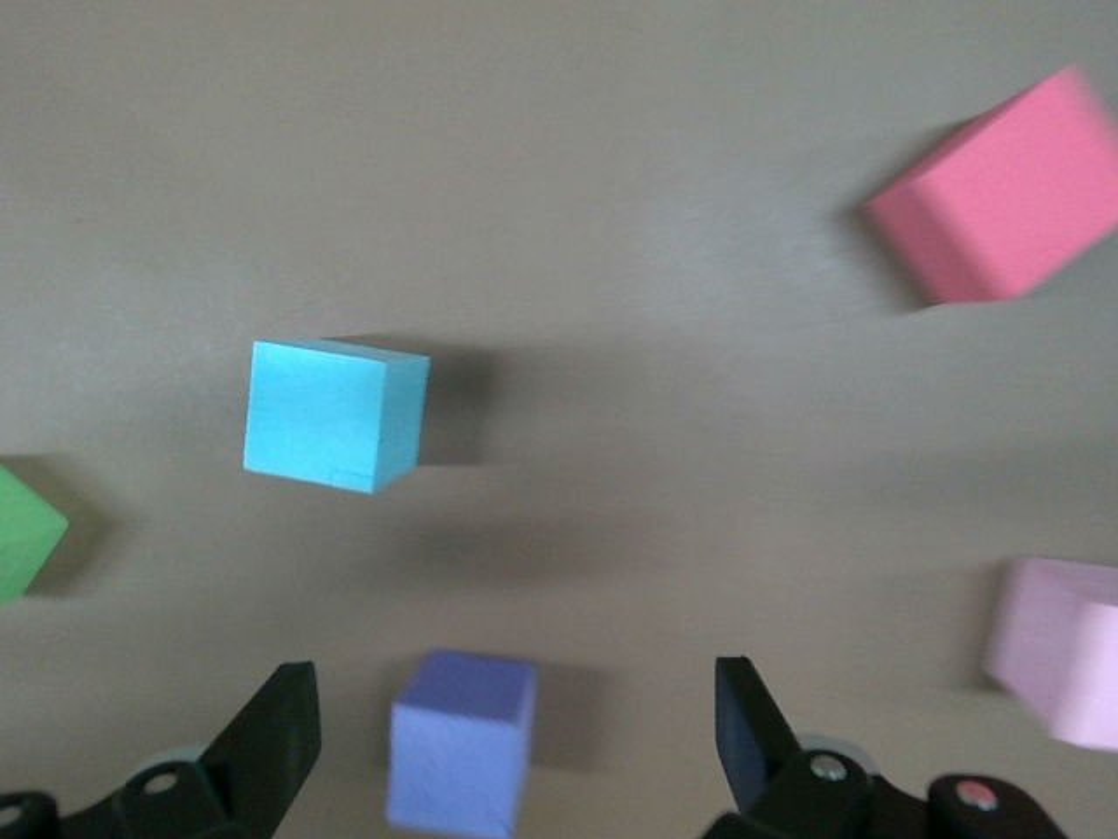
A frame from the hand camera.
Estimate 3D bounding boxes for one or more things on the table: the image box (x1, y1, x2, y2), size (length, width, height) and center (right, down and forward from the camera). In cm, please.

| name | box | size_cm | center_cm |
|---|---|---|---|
| blue cube | [243, 339, 430, 493] | [6.5, 6.2, 6.0] | [-10.2, -0.7, 32.6] |

